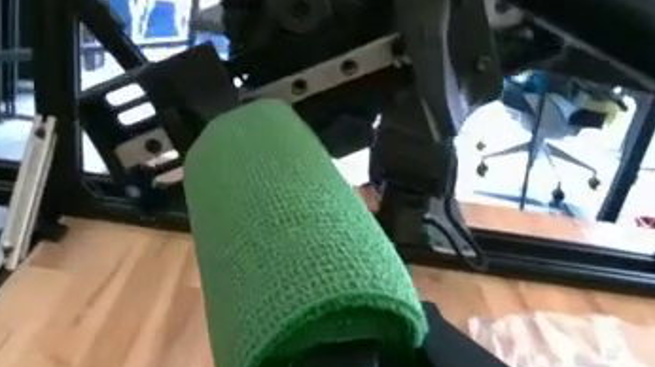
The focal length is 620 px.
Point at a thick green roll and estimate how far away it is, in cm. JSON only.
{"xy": [303, 269], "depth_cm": 9.1}
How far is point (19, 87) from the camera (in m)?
2.722
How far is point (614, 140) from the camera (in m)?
3.126
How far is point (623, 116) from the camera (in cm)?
302.5
